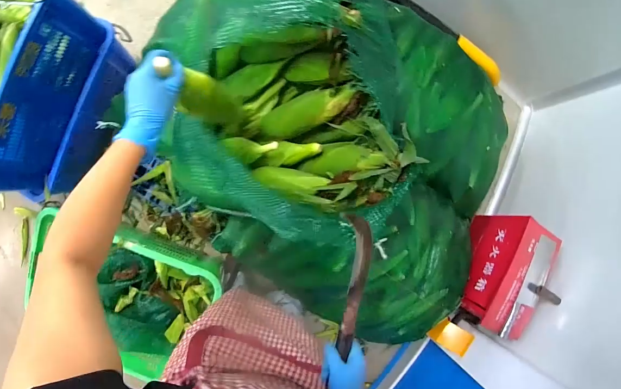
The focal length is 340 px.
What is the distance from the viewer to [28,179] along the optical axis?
30.31 inches

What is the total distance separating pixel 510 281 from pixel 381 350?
74.7 centimetres

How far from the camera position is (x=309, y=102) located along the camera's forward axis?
0.697 metres

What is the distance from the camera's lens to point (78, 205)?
297mm

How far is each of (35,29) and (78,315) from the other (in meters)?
0.800

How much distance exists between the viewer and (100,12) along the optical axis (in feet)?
3.625

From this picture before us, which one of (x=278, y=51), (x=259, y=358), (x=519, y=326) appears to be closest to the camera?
(x=259, y=358)

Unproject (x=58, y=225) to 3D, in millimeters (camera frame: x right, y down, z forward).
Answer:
(-260, 37, 277)

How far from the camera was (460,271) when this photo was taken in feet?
3.282

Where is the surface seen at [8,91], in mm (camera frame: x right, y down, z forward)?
(-751, -255, 553)

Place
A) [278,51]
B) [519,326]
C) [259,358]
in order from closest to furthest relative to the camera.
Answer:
[259,358] < [278,51] < [519,326]

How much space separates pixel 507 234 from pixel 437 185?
1.033ft

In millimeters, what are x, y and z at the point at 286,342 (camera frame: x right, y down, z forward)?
(-43, 321, 678)

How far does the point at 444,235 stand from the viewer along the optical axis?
99.0cm

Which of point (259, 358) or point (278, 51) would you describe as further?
point (278, 51)

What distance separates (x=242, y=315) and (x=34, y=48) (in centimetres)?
87.6

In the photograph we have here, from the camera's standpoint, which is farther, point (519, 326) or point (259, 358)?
point (519, 326)

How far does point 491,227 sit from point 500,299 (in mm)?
280

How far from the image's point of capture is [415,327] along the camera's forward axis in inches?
37.79

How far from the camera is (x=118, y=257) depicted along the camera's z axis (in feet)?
3.154

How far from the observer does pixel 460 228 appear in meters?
1.017

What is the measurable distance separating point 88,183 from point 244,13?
1.344 feet
